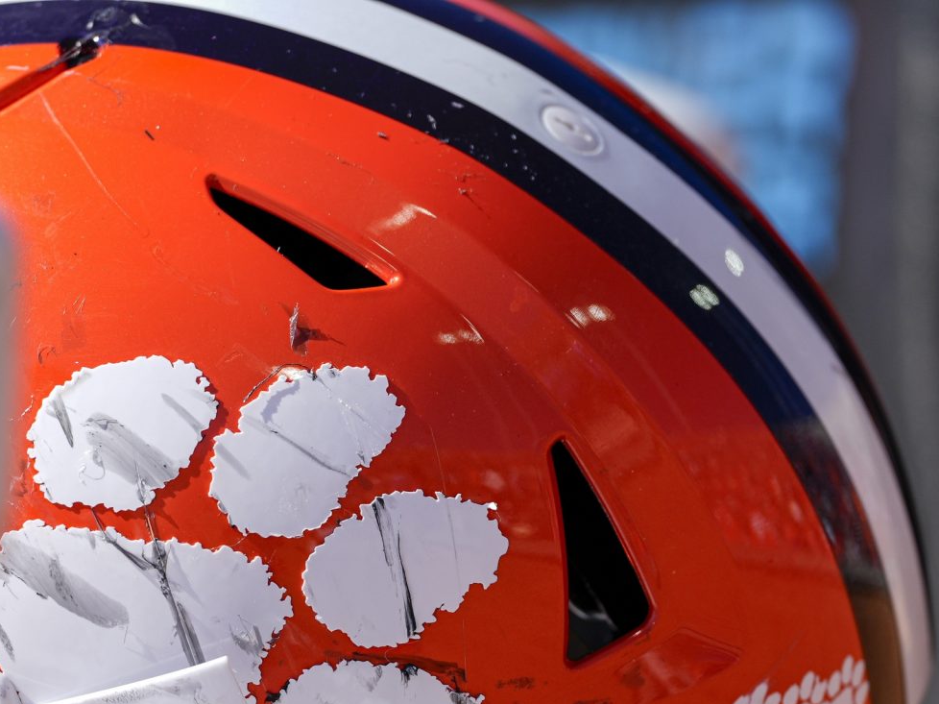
> What's the distance to the paw print decal pattern near (234, 592) from the camera position?
51 cm
> Say whether point (799, 464) is located less than 90 cm from the camera that shot this.
yes
> Please estimate how far point (594, 470) lies from the paw print decal pattern near (234, 592).
7 cm
> Depth reading at point (260, 470)?
51 cm
> Would you say point (805, 595) lies more than 120 cm from where the camera is?
no
> How far from the camera would you say point (594, 470) is?
53 cm
